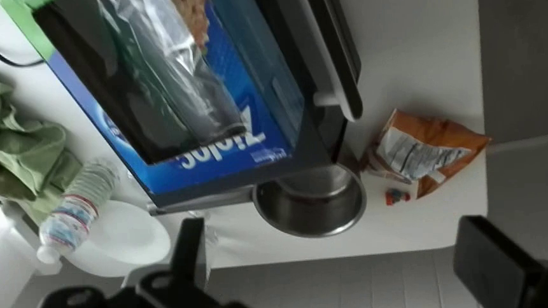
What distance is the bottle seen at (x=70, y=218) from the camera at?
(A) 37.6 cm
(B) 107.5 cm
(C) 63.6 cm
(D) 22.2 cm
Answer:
C
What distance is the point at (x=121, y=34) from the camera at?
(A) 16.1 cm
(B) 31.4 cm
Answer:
B
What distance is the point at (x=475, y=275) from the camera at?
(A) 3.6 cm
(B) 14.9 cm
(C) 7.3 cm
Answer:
B
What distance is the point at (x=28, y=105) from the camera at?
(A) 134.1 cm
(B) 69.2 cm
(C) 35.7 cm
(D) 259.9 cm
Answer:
B
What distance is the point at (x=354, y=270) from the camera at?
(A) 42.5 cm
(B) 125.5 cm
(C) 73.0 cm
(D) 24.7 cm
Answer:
B
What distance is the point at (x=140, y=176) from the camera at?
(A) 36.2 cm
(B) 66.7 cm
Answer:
A
